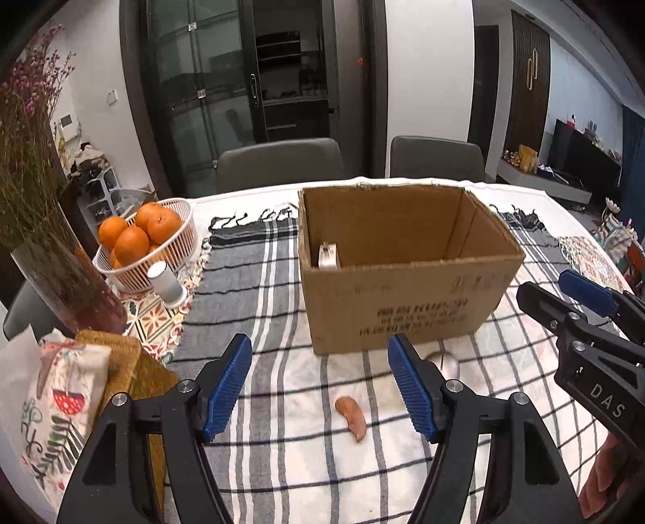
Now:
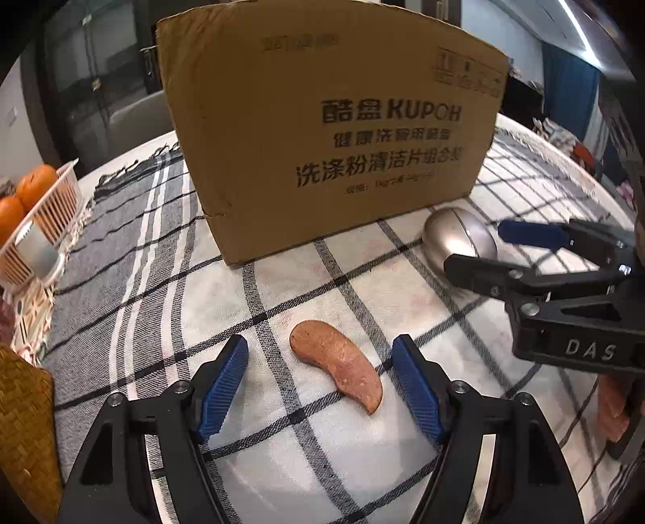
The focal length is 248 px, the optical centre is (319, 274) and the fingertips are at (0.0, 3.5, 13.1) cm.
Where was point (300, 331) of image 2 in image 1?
[341, 400]
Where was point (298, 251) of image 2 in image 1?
[353, 355]
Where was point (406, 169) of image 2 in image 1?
[423, 328]
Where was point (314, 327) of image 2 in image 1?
[347, 400]
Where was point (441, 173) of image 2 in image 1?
[450, 326]
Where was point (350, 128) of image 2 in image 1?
[391, 317]
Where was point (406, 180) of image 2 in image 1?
[422, 331]
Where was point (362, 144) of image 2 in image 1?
[396, 321]
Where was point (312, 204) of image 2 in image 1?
[365, 340]
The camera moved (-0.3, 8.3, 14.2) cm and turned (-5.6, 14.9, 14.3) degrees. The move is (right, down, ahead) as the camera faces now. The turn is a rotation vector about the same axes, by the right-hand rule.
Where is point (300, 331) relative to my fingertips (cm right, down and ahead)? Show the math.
Match in image 1: (341, 400)
Lens distortion: too large to triangulate
Estimated depth ~ 11.7 cm
Right of the camera = (x - centre x) * depth / focal length = (300 - 319) * 11.7 / 248 = -0.9 cm
Down from the camera = (y - centre y) * depth / focal length = (331 - 274) * 11.7 / 248 = 2.7 cm
Offset = (right, down, depth) - fingertips = (-0.9, 2.7, 11.7) - (0.0, 3.5, 13.1) = (-0.9, -0.8, -1.4) cm
Between the fingers? maybe
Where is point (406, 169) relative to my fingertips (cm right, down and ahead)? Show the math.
Match in image 1: (423, 328)
Lens distortion: too large to triangulate
Estimated depth ~ 14.8 cm
Right of the camera ~ 5.8 cm
Down from the camera ~ -7.0 cm
Offset = (right, down, depth) - fingertips = (5.8, -7.0, 14.8) - (0.0, 3.5, 13.1) = (5.8, -10.5, 1.7) cm
Between the fingers? no
